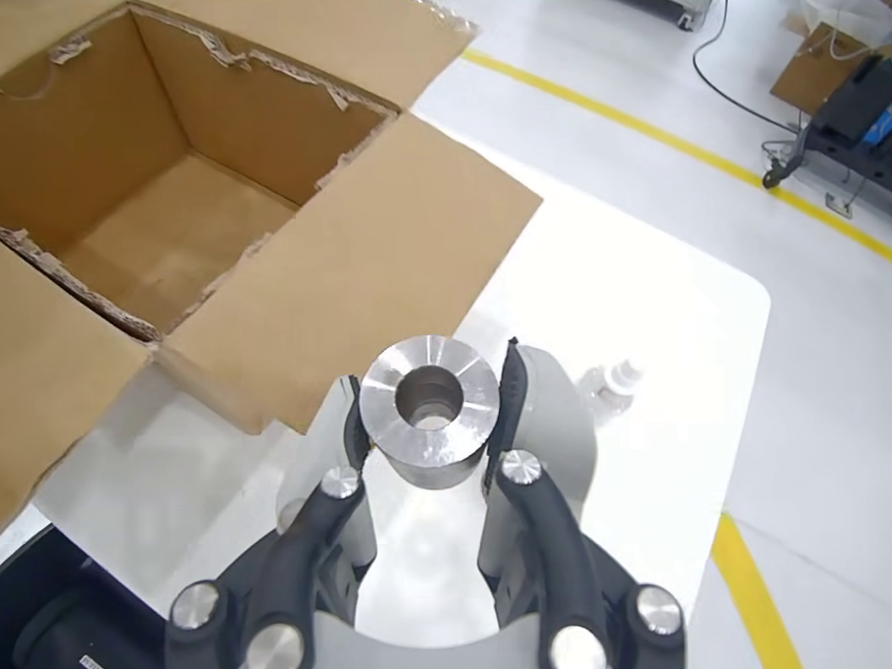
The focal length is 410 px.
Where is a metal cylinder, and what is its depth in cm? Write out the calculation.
Location: (429, 396)
Edge pixels: (387, 349), (477, 461)
Span in pixels = sqrt((477 - 387)**2 + (461 - 349)**2) = 144 px
Real span ~ 4.0 cm
Distance from the camera = focal length * real span / span in pixels = 410 * 4.0 / 144 = 11.4 cm
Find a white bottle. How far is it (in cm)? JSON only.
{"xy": [606, 390], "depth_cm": 26.8}
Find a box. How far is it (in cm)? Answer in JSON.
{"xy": [200, 176], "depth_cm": 44.9}
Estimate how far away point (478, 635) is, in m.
0.297
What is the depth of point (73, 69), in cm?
32.3
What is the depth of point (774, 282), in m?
1.331
